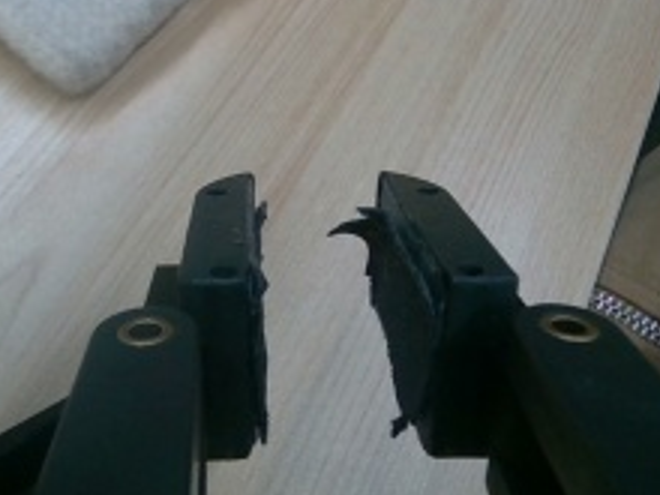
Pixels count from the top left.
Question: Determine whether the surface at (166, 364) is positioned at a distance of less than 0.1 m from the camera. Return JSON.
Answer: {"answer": true}

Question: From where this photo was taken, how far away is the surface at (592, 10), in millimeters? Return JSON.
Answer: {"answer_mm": 224}

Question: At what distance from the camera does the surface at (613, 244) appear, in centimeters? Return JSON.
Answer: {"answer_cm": 23.0}

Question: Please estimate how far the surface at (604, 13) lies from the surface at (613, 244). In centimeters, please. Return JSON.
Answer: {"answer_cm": 7.7}

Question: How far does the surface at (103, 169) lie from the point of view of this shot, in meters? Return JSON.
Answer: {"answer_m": 0.159}

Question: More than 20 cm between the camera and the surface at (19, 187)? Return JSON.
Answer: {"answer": false}

